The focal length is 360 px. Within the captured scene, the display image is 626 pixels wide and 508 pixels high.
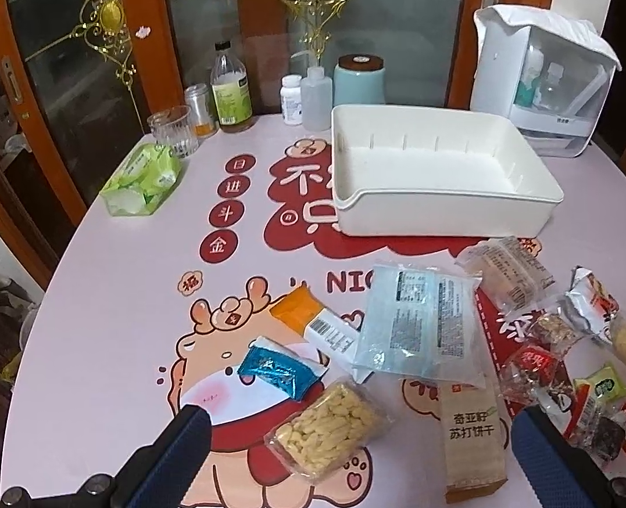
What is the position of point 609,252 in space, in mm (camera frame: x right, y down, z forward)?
(476, -22, 436)

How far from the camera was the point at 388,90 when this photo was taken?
0.75 m

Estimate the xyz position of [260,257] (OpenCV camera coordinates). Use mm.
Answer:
(-68, 4, 464)

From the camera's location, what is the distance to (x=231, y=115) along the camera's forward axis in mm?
674

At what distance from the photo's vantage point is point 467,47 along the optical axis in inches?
24.65

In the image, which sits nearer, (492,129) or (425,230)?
(425,230)

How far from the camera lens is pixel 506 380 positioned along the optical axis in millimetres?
312

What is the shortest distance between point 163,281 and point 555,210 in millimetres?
618

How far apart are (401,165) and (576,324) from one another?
0.38 metres

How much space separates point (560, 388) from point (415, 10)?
724 millimetres

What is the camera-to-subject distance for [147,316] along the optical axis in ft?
1.37

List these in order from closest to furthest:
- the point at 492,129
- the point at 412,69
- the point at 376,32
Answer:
1. the point at 492,129
2. the point at 376,32
3. the point at 412,69

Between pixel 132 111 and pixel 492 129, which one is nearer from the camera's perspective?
pixel 492 129

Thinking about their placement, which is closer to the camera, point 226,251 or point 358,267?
point 358,267

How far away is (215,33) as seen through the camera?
63.6 centimetres

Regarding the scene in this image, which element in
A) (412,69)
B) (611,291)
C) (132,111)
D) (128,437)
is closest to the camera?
(128,437)

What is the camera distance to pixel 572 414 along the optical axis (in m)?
0.27

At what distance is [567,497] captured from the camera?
0.178 ft

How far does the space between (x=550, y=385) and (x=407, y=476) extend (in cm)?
18.5

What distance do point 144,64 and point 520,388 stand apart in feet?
2.89

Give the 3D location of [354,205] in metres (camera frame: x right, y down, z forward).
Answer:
(0.049, -0.059, 0.423)

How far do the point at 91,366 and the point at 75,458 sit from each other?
11.9cm

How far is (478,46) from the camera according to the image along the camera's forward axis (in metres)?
0.62
